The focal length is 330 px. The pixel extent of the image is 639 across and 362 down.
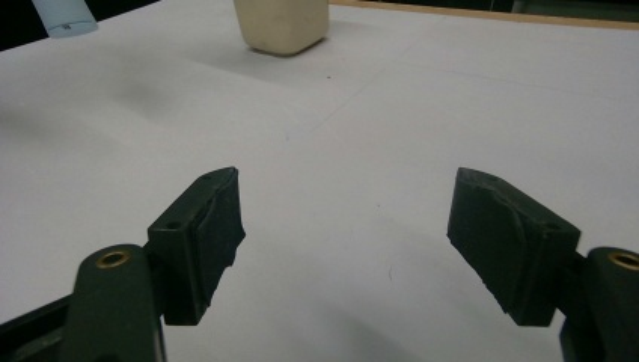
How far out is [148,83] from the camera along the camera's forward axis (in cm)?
33.0

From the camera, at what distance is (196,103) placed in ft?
0.94

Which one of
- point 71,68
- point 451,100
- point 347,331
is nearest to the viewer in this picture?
point 347,331

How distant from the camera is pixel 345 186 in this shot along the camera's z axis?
19.5 centimetres

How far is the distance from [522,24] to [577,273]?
1.249 feet

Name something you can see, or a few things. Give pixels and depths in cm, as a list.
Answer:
- cup (282, 24): 31.6 cm

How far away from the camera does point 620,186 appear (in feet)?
0.58

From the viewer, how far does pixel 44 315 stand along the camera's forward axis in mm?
61

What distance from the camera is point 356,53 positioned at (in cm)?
33.5

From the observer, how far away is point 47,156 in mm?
248

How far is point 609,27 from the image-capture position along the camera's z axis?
323 millimetres

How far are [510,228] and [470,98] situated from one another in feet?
0.67

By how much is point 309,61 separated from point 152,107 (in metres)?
0.16

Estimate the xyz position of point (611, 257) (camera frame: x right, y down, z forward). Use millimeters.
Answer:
(58, 15, 65)

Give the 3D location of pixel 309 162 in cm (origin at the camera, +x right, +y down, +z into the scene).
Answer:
(-0.5, -1.3, 21.4)

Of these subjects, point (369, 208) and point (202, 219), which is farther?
point (369, 208)

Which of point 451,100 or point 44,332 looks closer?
point 44,332

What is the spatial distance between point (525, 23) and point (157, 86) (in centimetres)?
39.8
